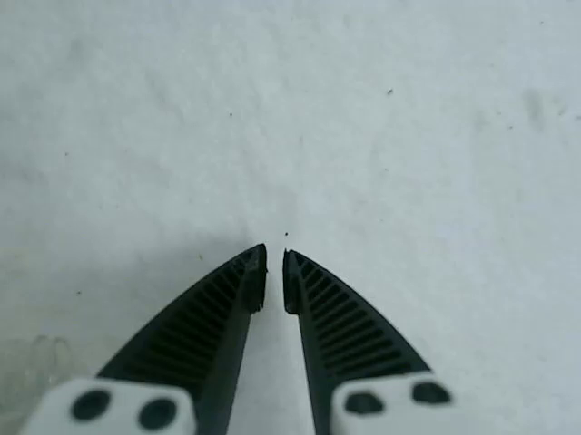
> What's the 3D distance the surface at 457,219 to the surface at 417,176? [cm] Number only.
2.8
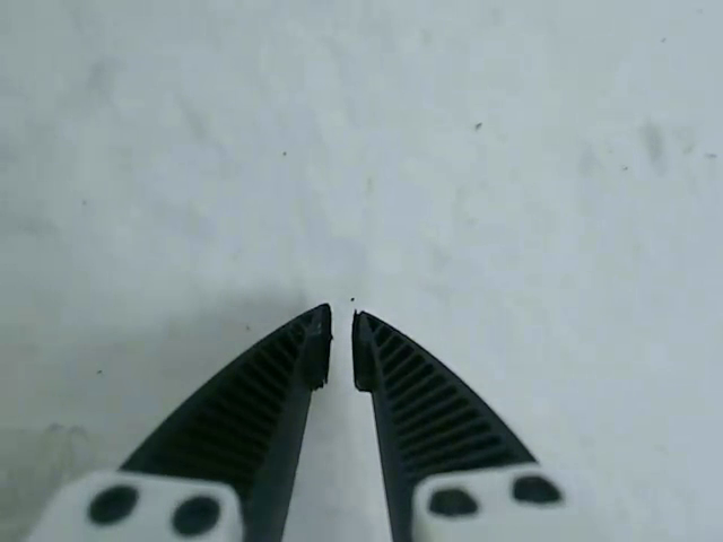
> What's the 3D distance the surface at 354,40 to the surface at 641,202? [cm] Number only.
13.1
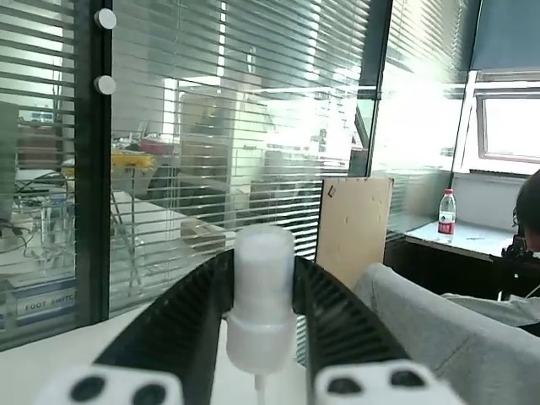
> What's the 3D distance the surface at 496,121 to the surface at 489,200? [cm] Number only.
39.5
